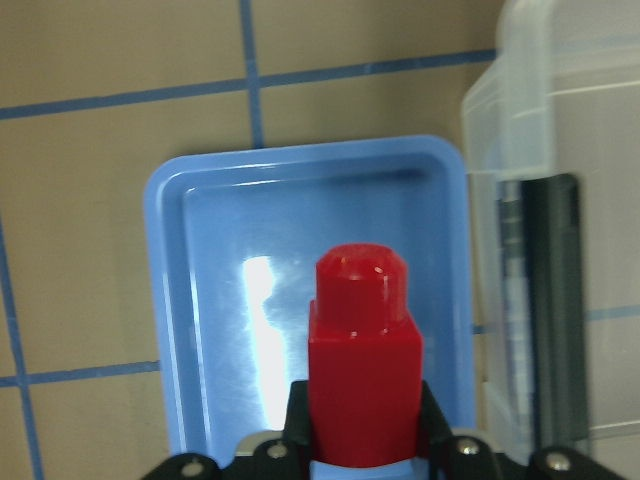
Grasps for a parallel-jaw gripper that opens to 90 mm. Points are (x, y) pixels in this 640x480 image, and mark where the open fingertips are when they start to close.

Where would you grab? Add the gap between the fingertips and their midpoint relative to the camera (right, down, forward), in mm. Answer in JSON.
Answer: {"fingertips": [[313, 187], [316, 133]], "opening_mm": 46, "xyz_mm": [-6, -70, 397]}

